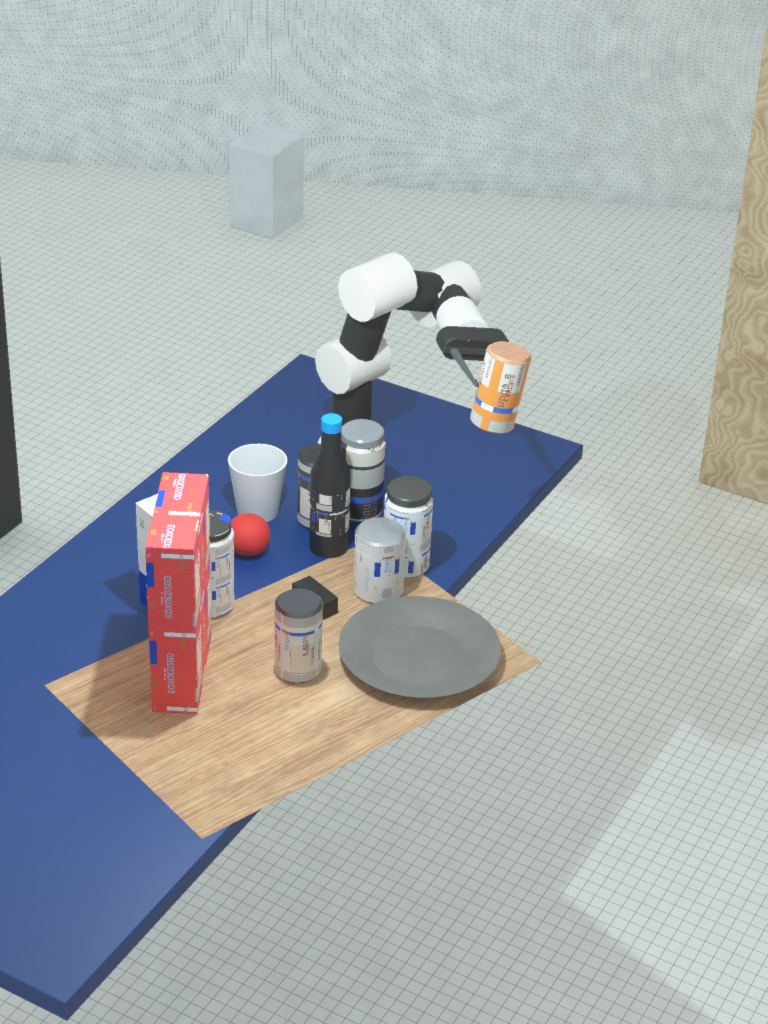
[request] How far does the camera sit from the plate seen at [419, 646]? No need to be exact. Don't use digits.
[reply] Two hundred eighty-five centimetres
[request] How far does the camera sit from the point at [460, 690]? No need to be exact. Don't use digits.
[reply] Two hundred seventy-five centimetres
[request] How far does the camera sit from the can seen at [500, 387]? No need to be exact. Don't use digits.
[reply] Two hundred eighty-seven centimetres
